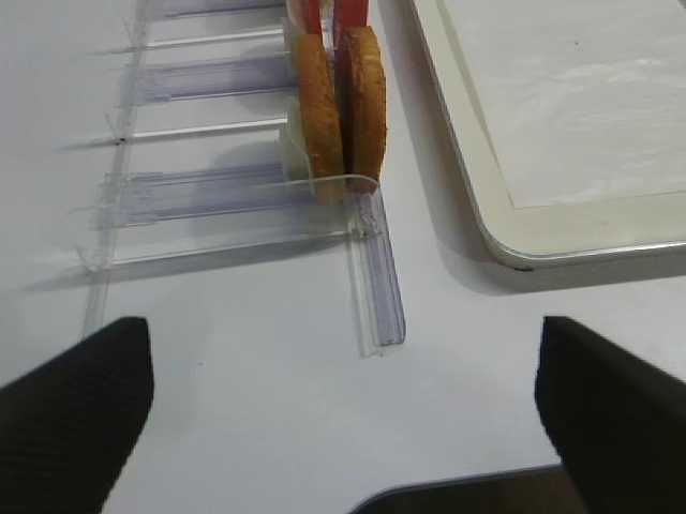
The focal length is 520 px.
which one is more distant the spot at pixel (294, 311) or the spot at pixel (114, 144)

The spot at pixel (114, 144)

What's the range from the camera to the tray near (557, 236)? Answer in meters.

0.327 m

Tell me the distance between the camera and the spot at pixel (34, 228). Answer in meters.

0.349 m

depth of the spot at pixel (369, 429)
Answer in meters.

0.269 m

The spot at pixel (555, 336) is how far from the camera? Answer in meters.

0.111 m

